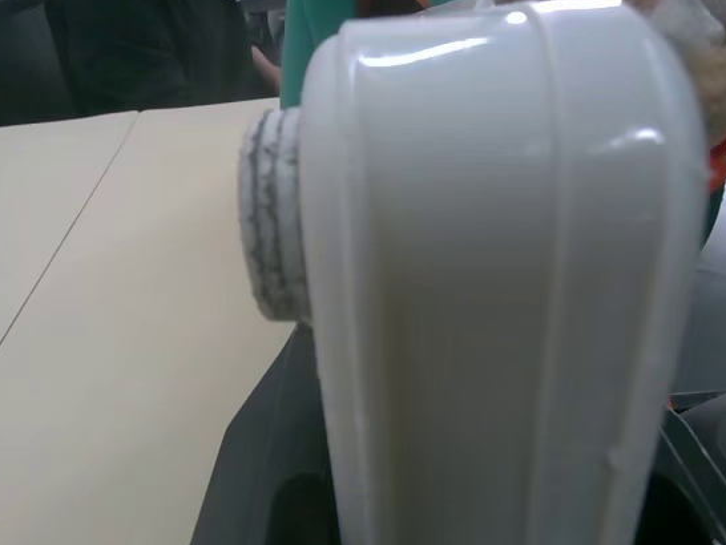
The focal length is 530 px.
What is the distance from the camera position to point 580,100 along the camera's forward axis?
0.177 feet

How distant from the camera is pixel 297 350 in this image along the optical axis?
72mm

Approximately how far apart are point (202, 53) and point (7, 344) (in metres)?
0.66

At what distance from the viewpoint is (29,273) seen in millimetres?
420

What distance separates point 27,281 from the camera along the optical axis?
413 mm

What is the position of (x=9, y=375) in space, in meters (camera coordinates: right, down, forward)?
(-0.234, 0.069, 0.347)

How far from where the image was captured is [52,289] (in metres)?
0.41

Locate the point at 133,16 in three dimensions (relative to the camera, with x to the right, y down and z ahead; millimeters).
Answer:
(-367, -411, 837)

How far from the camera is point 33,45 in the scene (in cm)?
89.4

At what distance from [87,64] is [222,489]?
1.01 meters

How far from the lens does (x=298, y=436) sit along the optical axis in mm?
61

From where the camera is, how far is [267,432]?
6.2cm

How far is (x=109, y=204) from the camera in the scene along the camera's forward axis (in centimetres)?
48.7

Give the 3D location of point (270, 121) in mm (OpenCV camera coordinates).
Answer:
(-11, -18, 62)
